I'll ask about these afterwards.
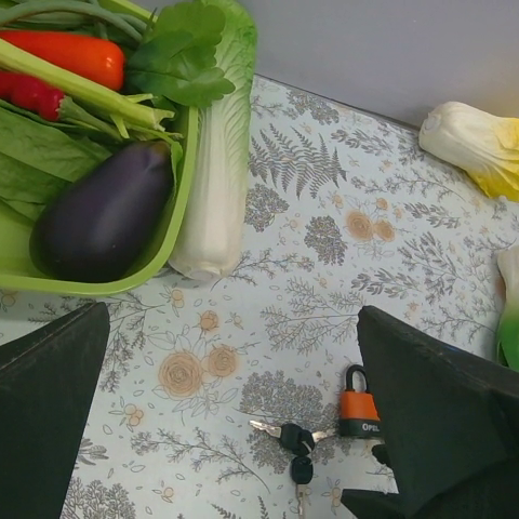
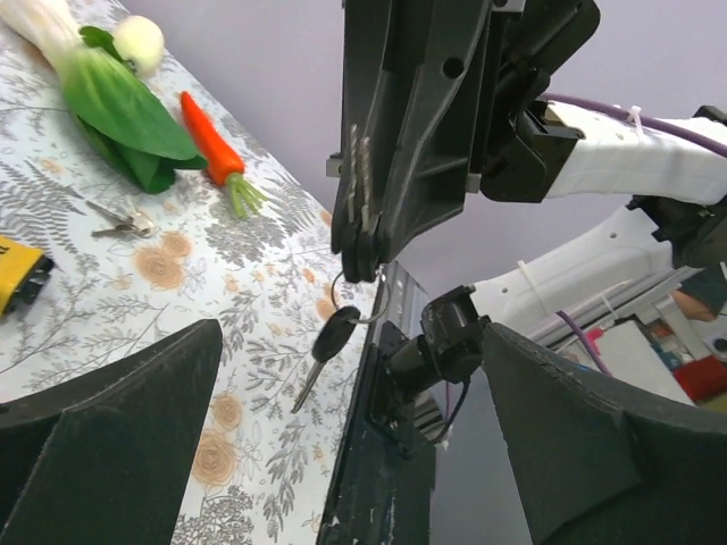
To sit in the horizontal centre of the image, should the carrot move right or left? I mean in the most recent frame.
right
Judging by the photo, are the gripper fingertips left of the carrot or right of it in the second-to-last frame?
right
